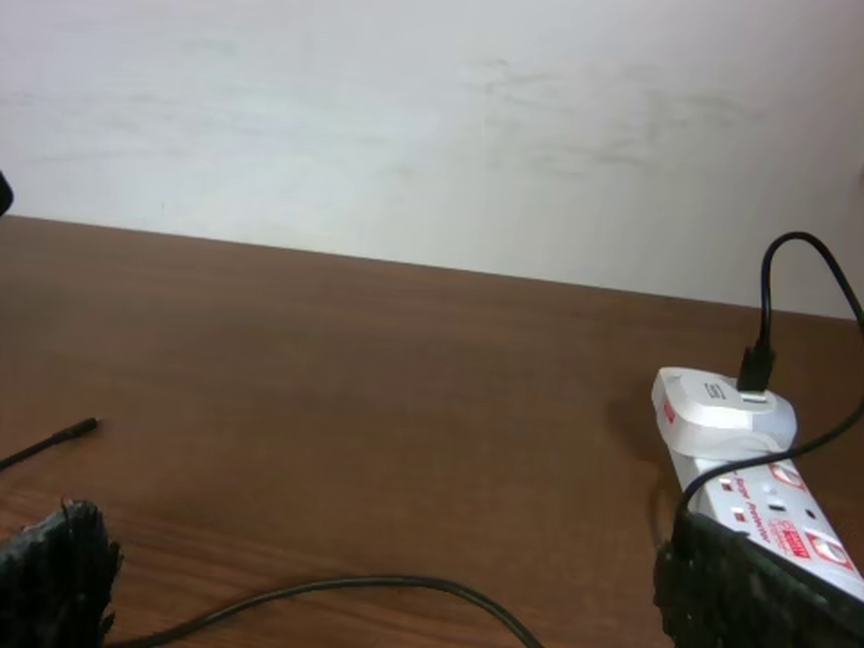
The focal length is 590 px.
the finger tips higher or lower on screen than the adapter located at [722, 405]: lower
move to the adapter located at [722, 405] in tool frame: 7.5 inches right, 4.5 inches down and 8.6 inches forward
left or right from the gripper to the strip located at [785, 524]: right
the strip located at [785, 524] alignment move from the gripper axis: 8.0 inches right and 5.9 inches down
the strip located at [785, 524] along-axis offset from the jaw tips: 6.3 inches
